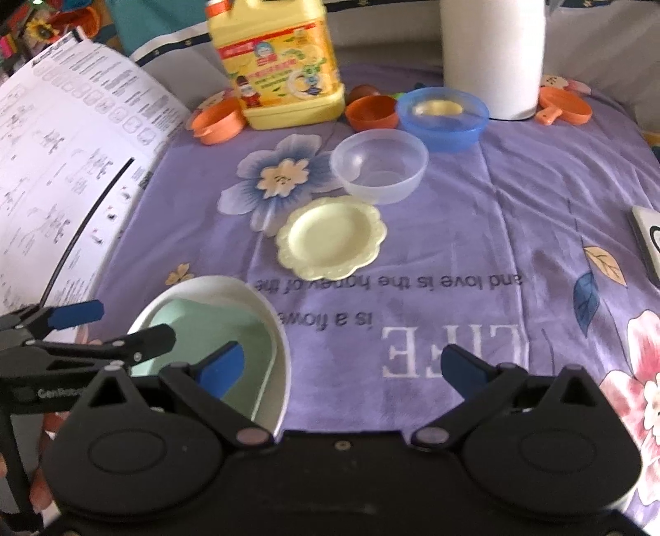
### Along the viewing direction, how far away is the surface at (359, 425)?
approx. 19.2 centimetres

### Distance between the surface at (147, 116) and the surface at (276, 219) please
approx. 46.5 centimetres

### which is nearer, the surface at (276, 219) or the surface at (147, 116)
the surface at (276, 219)

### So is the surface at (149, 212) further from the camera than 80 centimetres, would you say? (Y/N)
N

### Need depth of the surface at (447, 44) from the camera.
approx. 31.0 centimetres

